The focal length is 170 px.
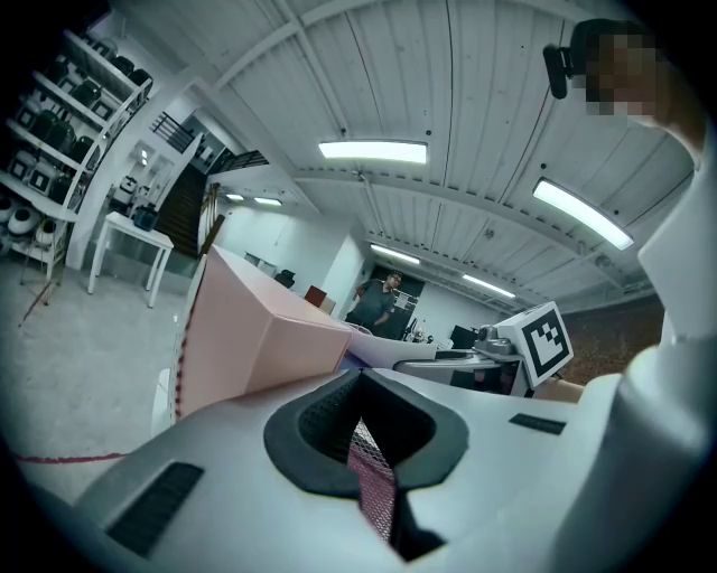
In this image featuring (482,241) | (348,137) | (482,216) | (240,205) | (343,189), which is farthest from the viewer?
(240,205)

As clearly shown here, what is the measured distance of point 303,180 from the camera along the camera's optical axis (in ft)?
8.917

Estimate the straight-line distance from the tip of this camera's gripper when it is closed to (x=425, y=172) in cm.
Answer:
239.5

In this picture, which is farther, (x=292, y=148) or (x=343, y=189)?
(x=343, y=189)

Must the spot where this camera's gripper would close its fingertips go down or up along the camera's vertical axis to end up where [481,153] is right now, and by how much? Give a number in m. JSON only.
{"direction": "up", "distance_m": 1.376}

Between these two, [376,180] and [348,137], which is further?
[376,180]

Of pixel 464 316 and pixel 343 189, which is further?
pixel 464 316

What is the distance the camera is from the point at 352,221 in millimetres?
3591

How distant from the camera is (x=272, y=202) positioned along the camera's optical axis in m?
3.902

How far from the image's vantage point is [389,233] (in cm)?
387.5

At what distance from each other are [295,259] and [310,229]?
2.579 feet

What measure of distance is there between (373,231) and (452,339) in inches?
140.93

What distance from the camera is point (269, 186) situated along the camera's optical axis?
3.722 m

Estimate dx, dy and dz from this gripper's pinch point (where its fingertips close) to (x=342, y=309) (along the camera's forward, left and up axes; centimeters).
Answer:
(451.6, 48.9, -58.5)

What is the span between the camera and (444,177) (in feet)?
5.692

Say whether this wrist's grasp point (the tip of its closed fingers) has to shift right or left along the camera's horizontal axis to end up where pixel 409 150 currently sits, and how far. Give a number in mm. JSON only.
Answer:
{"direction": "right", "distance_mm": 430}

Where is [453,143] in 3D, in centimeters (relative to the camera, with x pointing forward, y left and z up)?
(127.1, -93.9, 143.8)

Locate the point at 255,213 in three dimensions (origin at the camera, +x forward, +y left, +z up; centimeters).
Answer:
(440.1, 311.7, 221.1)

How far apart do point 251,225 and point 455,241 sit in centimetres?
526.0

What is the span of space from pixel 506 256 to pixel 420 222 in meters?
1.698

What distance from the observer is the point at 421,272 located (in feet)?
14.539

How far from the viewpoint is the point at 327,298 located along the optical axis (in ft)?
11.394

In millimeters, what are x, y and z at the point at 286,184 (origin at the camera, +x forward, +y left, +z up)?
(3356, 1681, 2352)

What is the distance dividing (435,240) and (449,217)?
2.761ft

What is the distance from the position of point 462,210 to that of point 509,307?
366.7cm

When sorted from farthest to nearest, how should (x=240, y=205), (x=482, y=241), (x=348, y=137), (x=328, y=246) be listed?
(x=240, y=205)
(x=328, y=246)
(x=482, y=241)
(x=348, y=137)

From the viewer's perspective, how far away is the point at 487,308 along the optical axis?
161.61 inches
